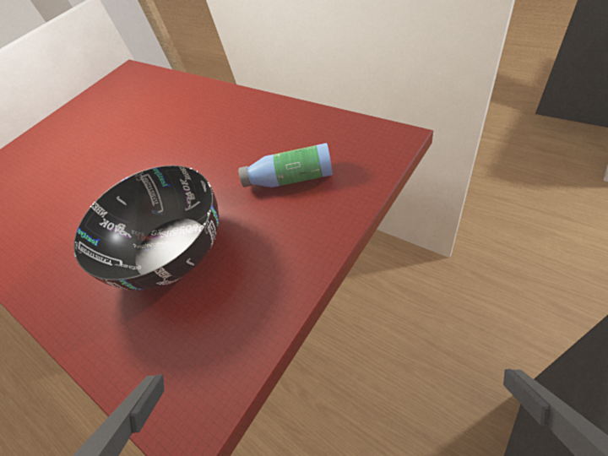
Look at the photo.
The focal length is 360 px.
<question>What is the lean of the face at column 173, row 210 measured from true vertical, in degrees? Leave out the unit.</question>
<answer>48</answer>
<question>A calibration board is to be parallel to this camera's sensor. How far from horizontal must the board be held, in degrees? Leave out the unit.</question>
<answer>39</answer>
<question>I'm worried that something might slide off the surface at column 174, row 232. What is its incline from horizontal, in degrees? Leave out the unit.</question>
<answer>0</answer>
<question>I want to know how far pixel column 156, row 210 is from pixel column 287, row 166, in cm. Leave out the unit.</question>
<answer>20.9</answer>
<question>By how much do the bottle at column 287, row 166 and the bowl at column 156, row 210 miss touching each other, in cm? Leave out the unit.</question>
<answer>5.3</answer>
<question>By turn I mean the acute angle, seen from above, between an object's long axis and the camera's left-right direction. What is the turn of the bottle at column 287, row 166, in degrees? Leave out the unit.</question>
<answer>6</answer>
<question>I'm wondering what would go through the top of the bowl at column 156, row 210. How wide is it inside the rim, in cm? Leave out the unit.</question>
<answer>18.0</answer>
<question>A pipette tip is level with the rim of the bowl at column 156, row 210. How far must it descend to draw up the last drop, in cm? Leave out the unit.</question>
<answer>7.3</answer>
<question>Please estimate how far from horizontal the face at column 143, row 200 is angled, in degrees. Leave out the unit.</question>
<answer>62</answer>
